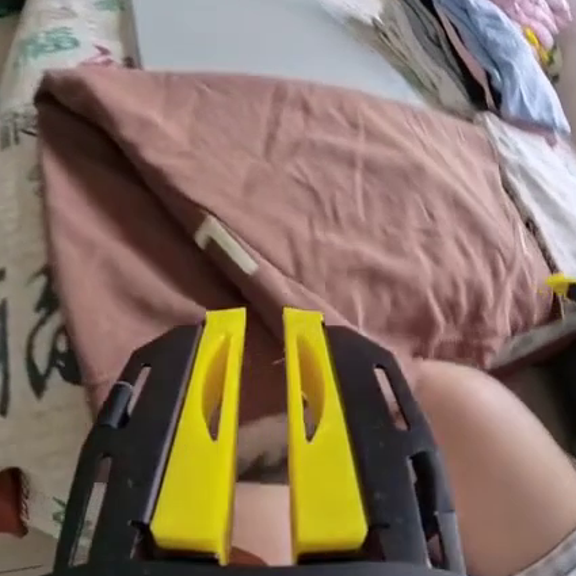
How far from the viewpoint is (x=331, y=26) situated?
77.8 cm

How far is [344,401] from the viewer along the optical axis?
86mm

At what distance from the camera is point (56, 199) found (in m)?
0.269

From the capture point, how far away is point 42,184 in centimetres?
27.6

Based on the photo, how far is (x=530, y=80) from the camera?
2.384 feet

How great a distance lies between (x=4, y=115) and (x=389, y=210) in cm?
45.2

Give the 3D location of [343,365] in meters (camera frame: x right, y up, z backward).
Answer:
(0.015, -0.020, -0.097)

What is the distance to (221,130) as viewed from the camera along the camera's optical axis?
34.8 centimetres

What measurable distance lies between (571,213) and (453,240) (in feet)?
1.574

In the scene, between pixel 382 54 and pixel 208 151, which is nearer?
pixel 208 151

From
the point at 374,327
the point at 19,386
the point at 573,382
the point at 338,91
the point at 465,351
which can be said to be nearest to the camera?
the point at 19,386

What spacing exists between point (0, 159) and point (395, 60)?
86.0cm

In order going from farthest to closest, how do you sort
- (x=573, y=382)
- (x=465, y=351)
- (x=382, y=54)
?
(x=573, y=382) → (x=382, y=54) → (x=465, y=351)

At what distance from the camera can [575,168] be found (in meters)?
1.166

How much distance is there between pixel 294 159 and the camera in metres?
0.363

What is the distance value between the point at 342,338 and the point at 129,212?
246mm

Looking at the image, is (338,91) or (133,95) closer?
(133,95)

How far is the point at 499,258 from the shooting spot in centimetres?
44.1

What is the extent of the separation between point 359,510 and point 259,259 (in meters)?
0.230

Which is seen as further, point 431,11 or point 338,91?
point 431,11

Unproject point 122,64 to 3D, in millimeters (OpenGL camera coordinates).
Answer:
(-220, 307, -436)

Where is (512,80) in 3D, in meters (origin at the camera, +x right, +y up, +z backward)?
(0.509, 0.467, -0.700)

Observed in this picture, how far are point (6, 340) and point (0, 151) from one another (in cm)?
22.3
